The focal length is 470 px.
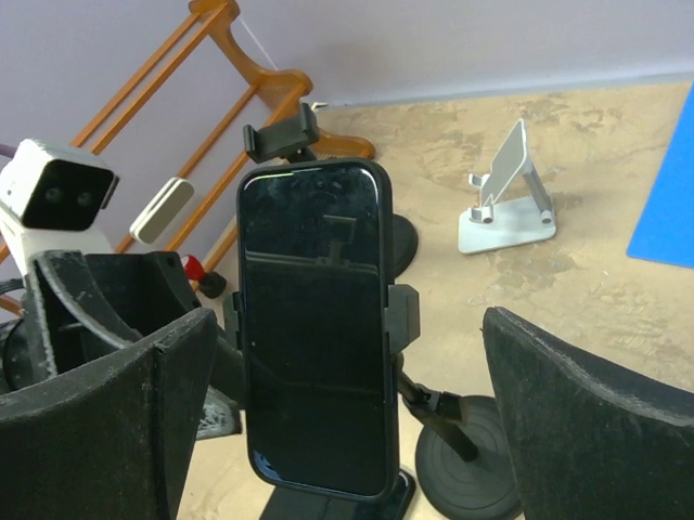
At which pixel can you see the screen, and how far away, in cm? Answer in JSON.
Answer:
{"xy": [318, 325], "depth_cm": 21.2}

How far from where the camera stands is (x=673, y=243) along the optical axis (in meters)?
0.43

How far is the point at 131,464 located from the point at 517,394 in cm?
9.0

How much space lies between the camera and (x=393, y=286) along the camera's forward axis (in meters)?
0.20

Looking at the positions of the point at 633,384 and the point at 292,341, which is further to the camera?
the point at 292,341

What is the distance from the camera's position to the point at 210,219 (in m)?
0.83

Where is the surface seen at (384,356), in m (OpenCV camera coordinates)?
(0.016, 0.042, 0.201)

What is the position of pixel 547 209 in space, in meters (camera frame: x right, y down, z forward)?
(0.216, -0.054, 0.504)

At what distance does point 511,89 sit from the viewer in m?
0.69

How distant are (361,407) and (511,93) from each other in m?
0.61

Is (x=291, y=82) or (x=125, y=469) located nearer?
(x=125, y=469)

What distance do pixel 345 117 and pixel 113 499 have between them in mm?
858

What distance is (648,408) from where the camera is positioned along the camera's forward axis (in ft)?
0.22

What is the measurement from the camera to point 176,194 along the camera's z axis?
25.64 inches

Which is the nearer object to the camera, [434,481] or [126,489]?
[126,489]

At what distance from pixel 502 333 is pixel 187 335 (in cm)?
8.5

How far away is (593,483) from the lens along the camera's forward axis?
0.08 m

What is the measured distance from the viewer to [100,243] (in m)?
0.27
